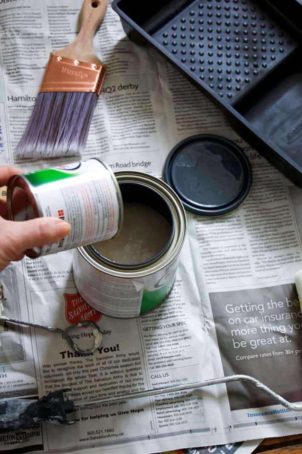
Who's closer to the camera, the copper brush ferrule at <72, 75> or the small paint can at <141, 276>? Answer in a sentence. Between the copper brush ferrule at <72, 75> and the small paint can at <141, 276>, the one closer to the camera is the small paint can.
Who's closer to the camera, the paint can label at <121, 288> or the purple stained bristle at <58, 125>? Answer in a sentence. Between the paint can label at <121, 288> and the purple stained bristle at <58, 125>, the one closer to the camera is the paint can label.
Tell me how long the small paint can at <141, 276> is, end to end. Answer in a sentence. The true length of the small paint can at <141, 276>, not its pixel size, is 136mm.
